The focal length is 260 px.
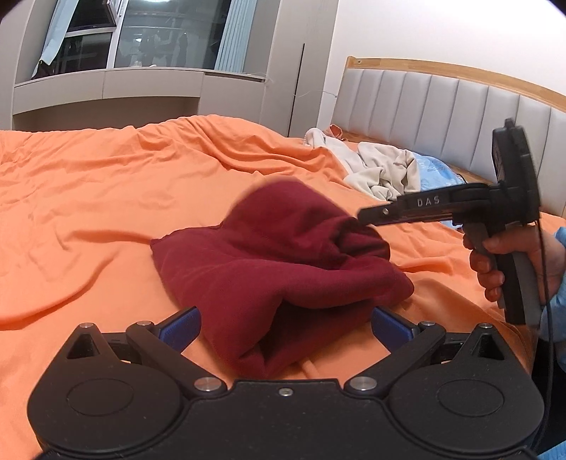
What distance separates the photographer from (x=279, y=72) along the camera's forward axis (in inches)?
66.00

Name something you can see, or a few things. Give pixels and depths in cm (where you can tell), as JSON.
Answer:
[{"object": "dark red garment", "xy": [279, 258]}, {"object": "grey padded headboard", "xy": [442, 103], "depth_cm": 94.5}, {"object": "orange bedsheet", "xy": [88, 198], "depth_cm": 43.0}, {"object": "window", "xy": [142, 46]}]

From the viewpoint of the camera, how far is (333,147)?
3.379 ft

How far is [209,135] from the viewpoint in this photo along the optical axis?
81.2 centimetres

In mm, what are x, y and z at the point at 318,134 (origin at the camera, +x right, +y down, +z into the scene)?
(139, -469, 1068)

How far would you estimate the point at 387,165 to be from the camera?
80.1 centimetres

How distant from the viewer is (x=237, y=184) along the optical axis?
2.108 feet

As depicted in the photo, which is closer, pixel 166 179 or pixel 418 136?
pixel 166 179

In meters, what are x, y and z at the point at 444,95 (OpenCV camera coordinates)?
(0.738, -0.693, 0.928)

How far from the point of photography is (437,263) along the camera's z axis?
1.293 ft

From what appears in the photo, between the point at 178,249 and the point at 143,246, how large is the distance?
9.2 centimetres

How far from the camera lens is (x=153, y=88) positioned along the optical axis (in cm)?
129.6

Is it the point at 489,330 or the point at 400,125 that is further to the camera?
the point at 400,125

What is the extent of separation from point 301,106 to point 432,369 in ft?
7.108

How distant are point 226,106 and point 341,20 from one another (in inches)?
48.75

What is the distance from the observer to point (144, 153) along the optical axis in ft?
2.317

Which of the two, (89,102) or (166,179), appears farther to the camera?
(89,102)

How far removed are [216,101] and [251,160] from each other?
1072 mm
